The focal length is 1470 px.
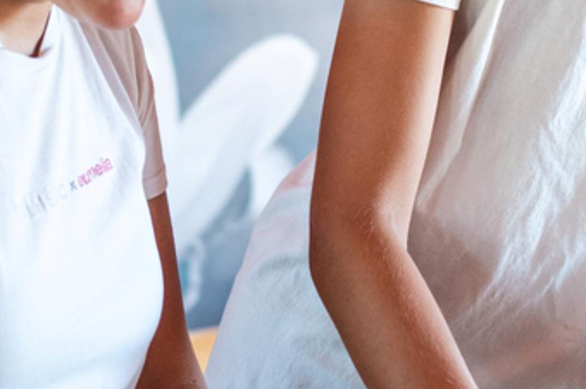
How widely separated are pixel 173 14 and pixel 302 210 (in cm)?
117

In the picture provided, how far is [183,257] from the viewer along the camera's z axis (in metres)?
2.49

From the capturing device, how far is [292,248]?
1.29 meters

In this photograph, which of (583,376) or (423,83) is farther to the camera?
(583,376)

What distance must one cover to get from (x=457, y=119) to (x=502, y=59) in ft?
0.20

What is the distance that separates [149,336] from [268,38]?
1.40 m

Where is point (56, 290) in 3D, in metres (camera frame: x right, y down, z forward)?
(-0.16, 0.07, 1.04)

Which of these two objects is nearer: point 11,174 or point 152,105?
point 11,174

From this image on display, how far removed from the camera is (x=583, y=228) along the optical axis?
1.24 m

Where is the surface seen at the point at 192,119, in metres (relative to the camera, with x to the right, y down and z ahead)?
(-0.17, -0.13, 2.47)

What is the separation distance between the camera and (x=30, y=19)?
3.50ft

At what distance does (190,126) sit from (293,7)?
282 mm

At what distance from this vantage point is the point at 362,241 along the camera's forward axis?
1.10 m

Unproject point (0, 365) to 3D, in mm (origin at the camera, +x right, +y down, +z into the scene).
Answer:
(-195, 114, 997)

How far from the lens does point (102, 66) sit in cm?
116

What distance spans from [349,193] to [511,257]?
0.20m

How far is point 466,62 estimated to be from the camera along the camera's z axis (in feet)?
3.83

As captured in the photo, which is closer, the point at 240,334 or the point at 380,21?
the point at 380,21

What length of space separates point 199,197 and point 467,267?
4.26ft

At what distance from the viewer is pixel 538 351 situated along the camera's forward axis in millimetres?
1280

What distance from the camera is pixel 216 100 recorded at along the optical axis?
249cm
